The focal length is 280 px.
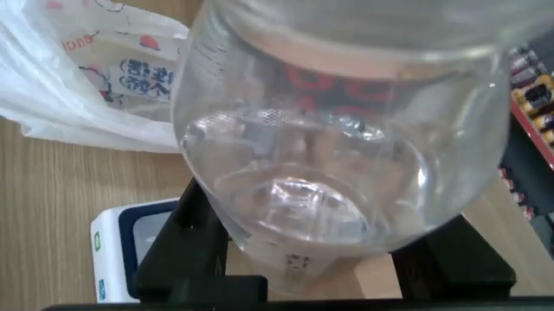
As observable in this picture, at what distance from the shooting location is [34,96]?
0.277 metres

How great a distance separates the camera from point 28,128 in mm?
293

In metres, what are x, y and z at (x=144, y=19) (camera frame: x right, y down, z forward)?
(-0.194, -0.200, 0.414)

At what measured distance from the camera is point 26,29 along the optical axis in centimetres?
25.2

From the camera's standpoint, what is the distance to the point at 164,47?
1.419 ft

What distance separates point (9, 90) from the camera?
27.3 centimetres

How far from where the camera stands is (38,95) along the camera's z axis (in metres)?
0.277

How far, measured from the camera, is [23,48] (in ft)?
0.843

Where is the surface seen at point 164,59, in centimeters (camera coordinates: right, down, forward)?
(-17.3, -14.7, 43.3)

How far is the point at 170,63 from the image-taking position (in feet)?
1.427

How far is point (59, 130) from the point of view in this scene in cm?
30.6
